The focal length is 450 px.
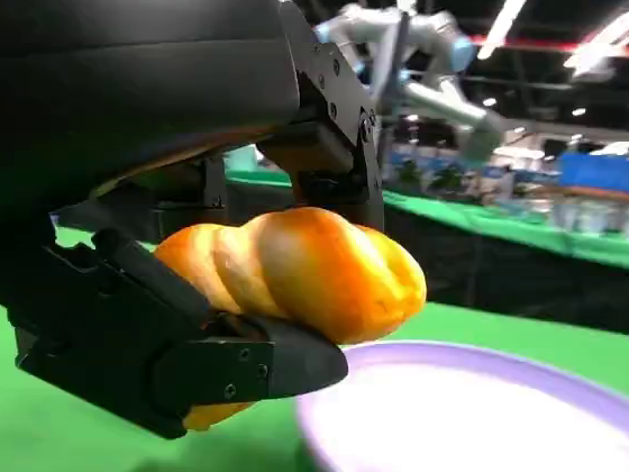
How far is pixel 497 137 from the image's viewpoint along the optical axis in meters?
1.57

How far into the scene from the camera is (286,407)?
9.68 inches

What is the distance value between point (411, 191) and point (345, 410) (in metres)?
1.07

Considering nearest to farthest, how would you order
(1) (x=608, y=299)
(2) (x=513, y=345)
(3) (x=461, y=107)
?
(2) (x=513, y=345) < (1) (x=608, y=299) < (3) (x=461, y=107)

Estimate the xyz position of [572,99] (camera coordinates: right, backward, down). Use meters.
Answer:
(3.436, -5.920, -1.829)

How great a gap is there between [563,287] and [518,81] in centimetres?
605.8

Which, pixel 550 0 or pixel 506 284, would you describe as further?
pixel 550 0

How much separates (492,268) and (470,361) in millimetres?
699

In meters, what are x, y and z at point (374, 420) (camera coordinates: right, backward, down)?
(0.032, -0.237, 0.100)

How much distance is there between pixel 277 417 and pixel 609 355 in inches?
14.10

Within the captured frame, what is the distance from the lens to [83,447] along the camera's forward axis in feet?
0.61

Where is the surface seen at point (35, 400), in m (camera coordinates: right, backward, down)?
(-0.141, -0.218, 0.083)

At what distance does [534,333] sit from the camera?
1.553ft

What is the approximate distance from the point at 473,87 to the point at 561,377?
6569mm

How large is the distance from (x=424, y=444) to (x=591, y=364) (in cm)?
25.3

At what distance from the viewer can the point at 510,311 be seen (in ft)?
3.12

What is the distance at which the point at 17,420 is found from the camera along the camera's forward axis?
0.652 feet

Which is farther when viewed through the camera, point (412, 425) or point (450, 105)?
point (450, 105)

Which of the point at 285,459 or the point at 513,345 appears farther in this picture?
the point at 513,345

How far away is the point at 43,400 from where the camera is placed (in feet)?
0.72

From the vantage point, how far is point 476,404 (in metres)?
0.27

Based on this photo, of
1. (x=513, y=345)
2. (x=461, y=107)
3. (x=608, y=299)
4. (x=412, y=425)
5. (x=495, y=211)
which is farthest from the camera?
(x=461, y=107)

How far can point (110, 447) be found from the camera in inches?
7.45
